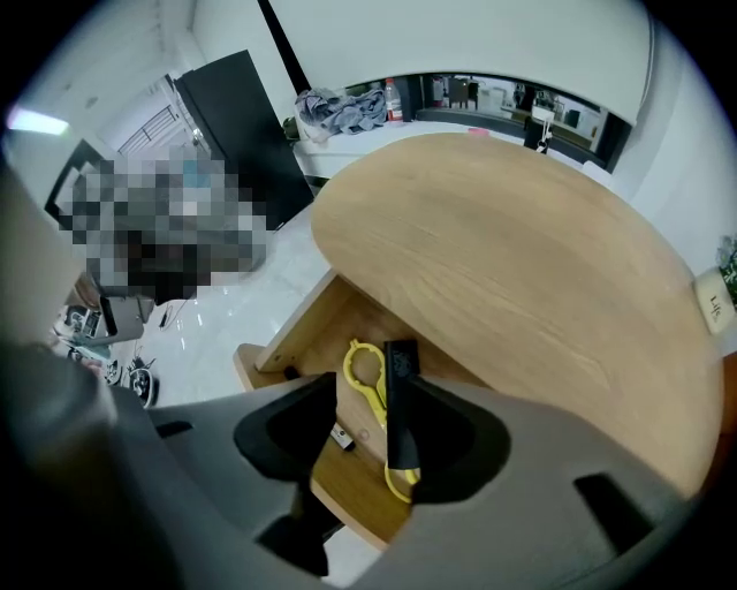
Taking depth into account, what's the distance between the spot at pixel x=316, y=236 and the open drawer located at x=335, y=327? Round it.
~14 centimetres
I'd like to know the distance between the spot at pixel x=263, y=342 and the spot at pixel x=260, y=309. Round it.
Around 18 centimetres, point to point.
From the viewpoint of this shot, is the open drawer located at x=335, y=327 under 44 centimetres away?
Yes.
Along the viewing direction, how far away is the spot at pixel x=271, y=204? Round it.
Around 94 centimetres.
